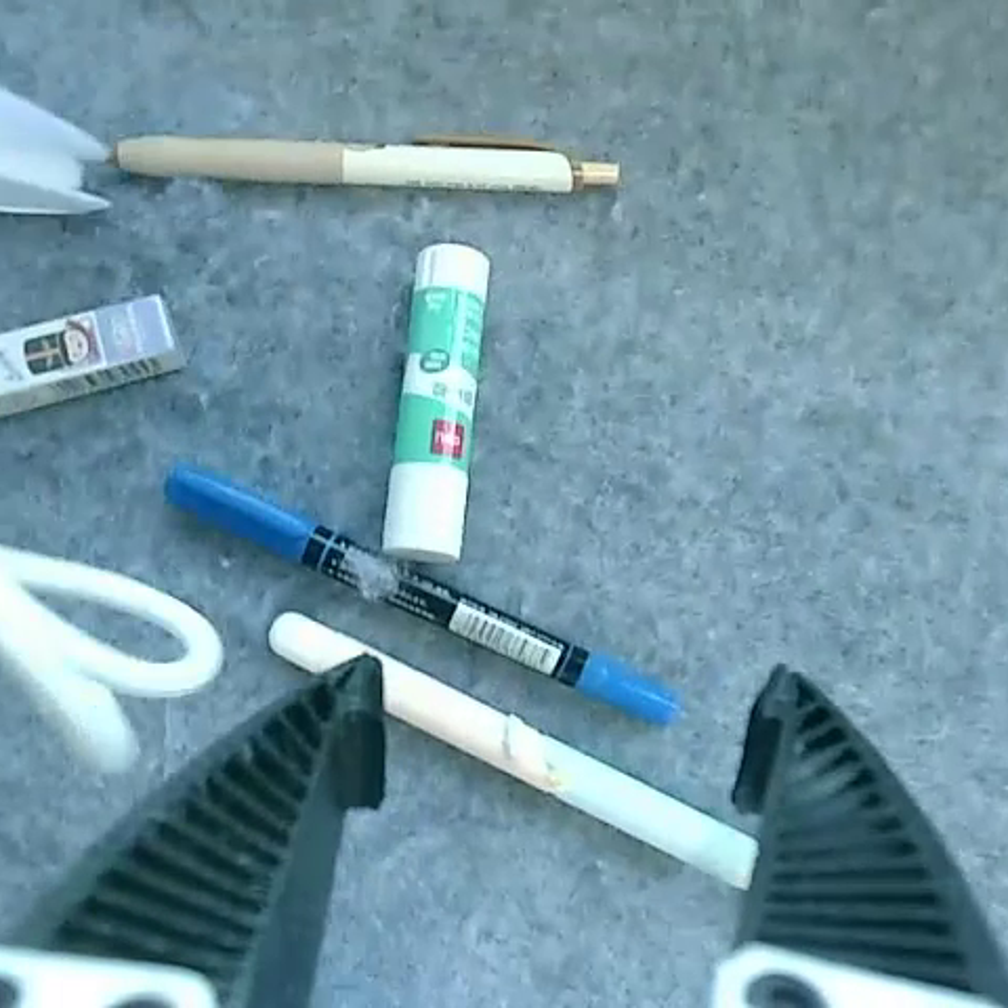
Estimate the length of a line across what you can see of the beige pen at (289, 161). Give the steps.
True span: about 14.2 cm
Opposite edges: (112, 156), (618, 172)
Apparent span = sqrt((618 - 112)^2 + (172 - 156)^2) = 506 px
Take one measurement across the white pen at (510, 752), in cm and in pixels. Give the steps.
True span: about 1.2 cm
Opposite edges: (502, 770), (525, 723)
Apparent span = sqrt((525 - 502)^2 + (770 - 723)^2) = 52 px
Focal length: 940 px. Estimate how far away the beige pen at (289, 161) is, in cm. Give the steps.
Depth = focal length * true span / apparent span = 940 * 14.2 / 506 = 26.4 cm
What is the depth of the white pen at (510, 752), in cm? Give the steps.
Depth = focal length * true span / apparent span = 940 * 1.2 / 52 = 21.7 cm
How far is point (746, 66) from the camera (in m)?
0.28
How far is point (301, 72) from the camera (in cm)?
27.9
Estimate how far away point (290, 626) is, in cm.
23.5
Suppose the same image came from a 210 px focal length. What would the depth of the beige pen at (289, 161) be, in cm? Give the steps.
Depth = focal length * true span / apparent span = 210 * 14.2 / 506 = 5.9 cm
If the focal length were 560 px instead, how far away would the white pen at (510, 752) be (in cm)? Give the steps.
Depth = focal length * true span / apparent span = 560 * 1.2 / 52 = 12.9 cm
